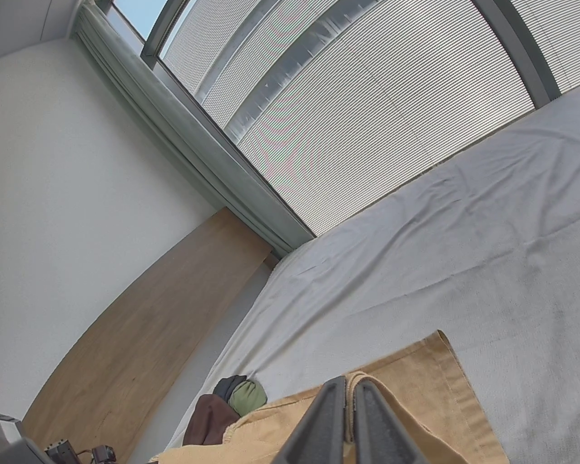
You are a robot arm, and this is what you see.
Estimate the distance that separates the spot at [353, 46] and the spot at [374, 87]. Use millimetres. 207
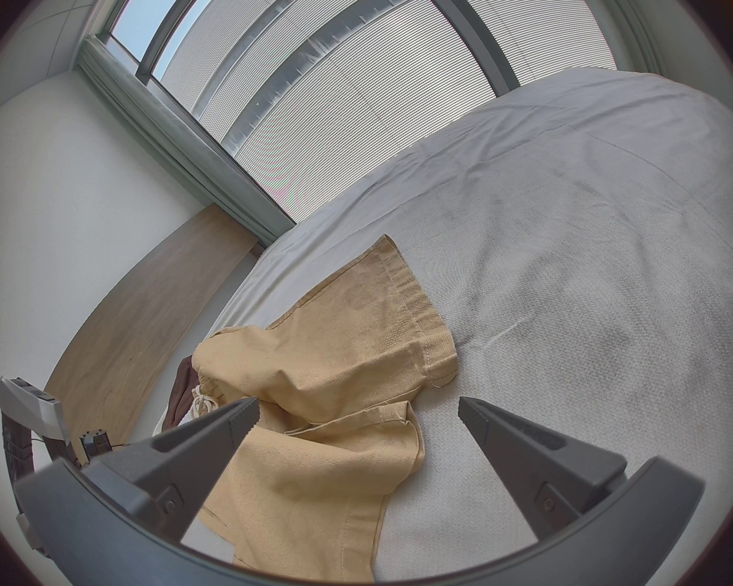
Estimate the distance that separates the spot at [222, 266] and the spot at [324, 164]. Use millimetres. 790
